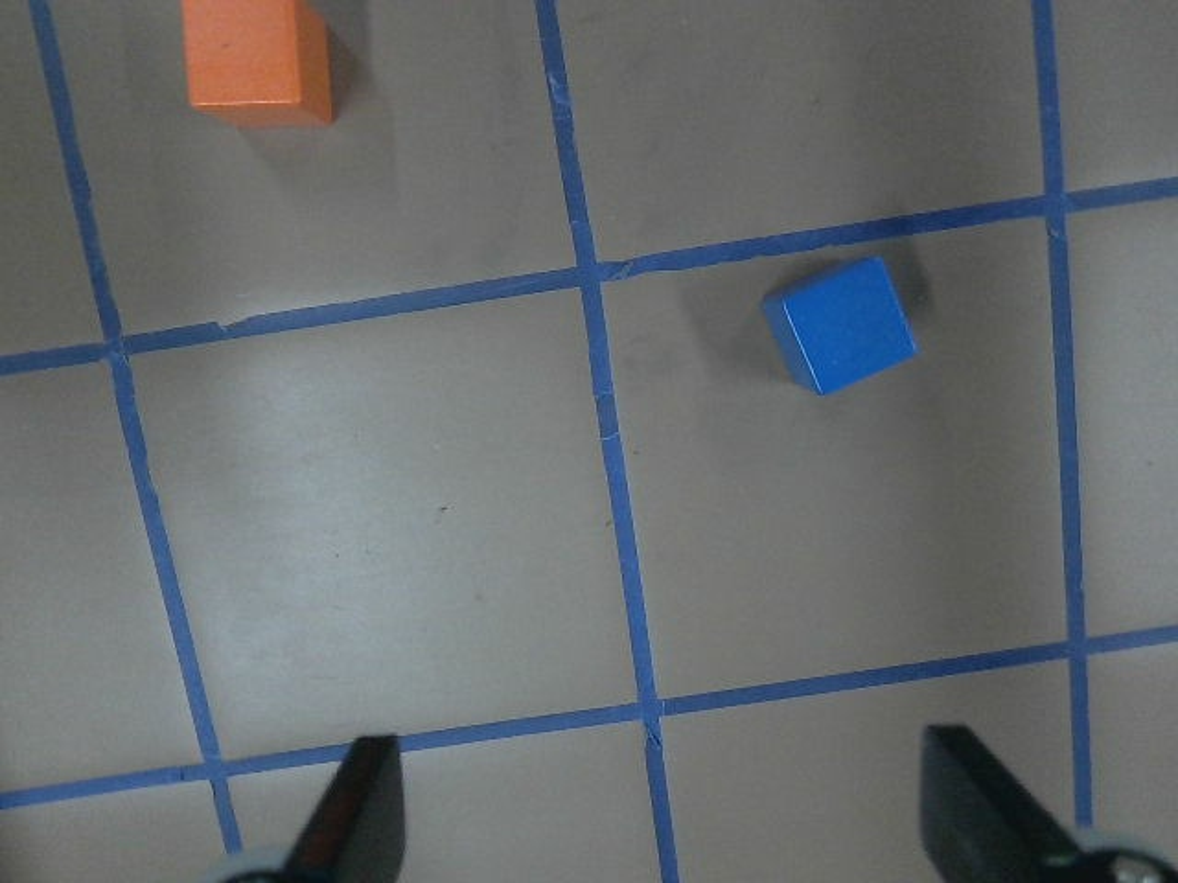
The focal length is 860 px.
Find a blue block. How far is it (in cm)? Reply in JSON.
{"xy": [840, 326], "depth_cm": 39.0}
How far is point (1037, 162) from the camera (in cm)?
42.7
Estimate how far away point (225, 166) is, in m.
0.42
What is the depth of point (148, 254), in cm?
43.2
